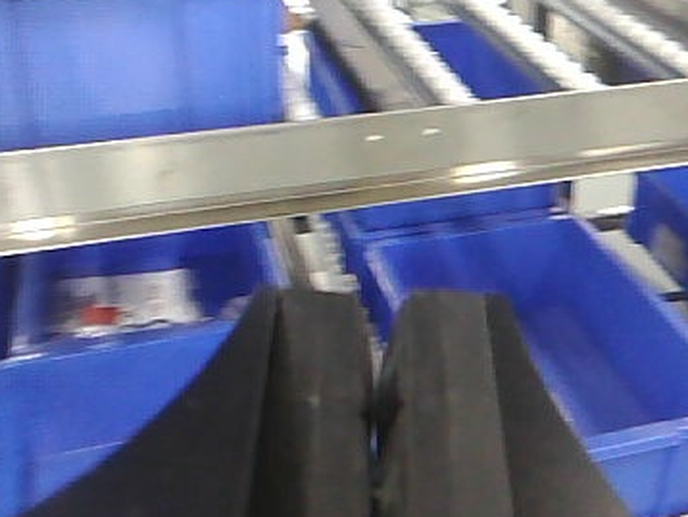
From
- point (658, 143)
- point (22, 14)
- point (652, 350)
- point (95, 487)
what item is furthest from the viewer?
point (652, 350)

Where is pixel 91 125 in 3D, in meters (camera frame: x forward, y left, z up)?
(0.850, 0.227, 0.119)

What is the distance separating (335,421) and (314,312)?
0.066ft

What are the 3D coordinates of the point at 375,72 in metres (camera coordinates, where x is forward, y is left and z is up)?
(0.975, -0.033, 0.193)

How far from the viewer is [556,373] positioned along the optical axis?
1.385 m

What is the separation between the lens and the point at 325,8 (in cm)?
119.6

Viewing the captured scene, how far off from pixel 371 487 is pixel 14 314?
4.269ft

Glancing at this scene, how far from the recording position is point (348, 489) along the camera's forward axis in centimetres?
8.9

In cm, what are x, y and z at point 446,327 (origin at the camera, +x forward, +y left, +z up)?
(11.0, -1.2, -0.8)

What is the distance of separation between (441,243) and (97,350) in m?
0.520

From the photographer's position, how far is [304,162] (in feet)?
2.904

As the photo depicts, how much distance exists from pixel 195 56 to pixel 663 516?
0.755 metres

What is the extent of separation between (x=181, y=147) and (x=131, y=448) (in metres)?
0.773

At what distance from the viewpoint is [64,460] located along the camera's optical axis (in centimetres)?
125.2

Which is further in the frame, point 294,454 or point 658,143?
point 658,143

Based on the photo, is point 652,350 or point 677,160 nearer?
point 677,160

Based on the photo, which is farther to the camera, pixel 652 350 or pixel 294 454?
pixel 652 350

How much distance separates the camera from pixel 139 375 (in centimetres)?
126.0

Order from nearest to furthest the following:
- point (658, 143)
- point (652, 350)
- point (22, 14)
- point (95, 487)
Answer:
point (95, 487) → point (22, 14) → point (658, 143) → point (652, 350)

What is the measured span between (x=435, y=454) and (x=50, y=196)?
79.0 centimetres

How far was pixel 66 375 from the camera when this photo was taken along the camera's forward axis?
1235 millimetres

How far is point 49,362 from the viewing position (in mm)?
1212

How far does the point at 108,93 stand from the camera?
2.737 feet
